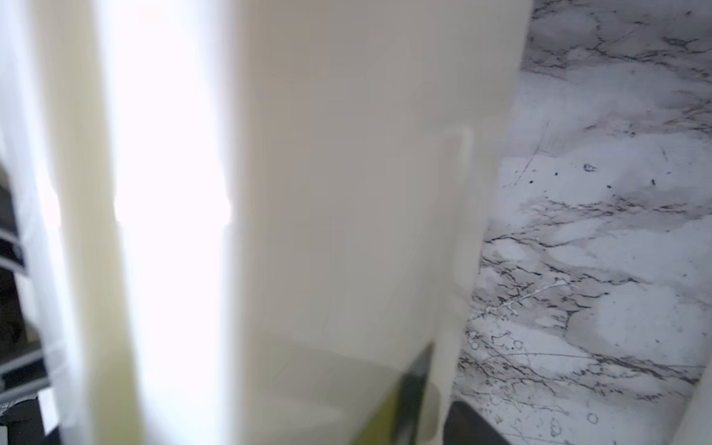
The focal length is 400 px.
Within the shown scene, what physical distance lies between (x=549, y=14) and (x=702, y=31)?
94 mm

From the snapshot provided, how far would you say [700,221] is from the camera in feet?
0.962

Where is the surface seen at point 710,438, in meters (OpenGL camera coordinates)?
(0.191, -0.111, -0.273)

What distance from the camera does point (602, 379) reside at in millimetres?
298

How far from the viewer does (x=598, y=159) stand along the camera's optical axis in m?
0.323

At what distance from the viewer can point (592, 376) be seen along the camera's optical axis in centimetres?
30.0

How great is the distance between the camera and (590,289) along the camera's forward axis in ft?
1.019

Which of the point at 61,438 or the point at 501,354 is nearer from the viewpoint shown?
the point at 61,438

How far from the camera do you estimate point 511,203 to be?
1.122 ft

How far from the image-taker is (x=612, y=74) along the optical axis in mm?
330

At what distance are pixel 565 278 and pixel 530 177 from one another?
7.4cm

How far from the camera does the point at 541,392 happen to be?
31.0cm

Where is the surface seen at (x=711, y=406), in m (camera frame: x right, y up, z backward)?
(0.194, -0.095, -0.275)

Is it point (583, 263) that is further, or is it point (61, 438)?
point (583, 263)

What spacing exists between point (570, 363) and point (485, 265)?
79mm

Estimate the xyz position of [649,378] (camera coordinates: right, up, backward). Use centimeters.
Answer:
(17.3, -8.7, -28.9)

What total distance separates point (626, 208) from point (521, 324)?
100 mm

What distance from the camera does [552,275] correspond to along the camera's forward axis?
0.321 metres

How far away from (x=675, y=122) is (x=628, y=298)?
0.113 m

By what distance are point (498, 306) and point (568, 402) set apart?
68 mm
